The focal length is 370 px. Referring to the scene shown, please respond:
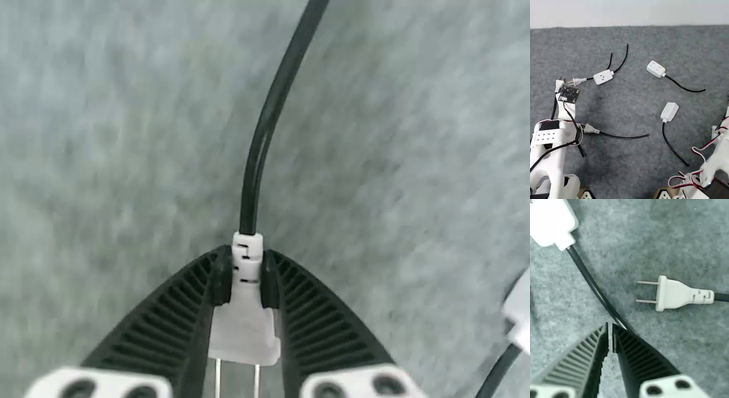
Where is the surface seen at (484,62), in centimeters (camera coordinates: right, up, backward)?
(8.8, 5.7, -15.5)

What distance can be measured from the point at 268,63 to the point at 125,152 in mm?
60

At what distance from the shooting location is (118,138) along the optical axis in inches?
5.12

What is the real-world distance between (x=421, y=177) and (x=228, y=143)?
8.0 cm

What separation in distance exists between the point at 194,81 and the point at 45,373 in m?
0.116

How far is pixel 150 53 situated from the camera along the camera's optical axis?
0.130 metres

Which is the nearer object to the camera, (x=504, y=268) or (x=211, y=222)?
(x=211, y=222)

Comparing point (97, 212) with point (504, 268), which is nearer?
point (97, 212)

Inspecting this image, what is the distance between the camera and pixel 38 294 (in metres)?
0.129

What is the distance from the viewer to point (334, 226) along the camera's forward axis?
0.147m

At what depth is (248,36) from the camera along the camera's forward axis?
137mm

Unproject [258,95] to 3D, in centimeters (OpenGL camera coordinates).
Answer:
(-0.6, 3.8, -13.8)

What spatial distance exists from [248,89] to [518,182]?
12.2 cm

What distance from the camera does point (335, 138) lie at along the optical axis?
14.5 centimetres

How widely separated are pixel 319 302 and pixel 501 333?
0.382 feet

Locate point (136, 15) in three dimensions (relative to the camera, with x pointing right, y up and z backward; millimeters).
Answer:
(-47, 63, -129)

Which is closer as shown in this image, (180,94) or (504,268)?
(180,94)

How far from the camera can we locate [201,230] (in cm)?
13.8

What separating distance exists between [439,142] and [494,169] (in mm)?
29

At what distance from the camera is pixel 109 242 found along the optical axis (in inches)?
5.19

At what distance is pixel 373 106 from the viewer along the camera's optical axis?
14.7 centimetres
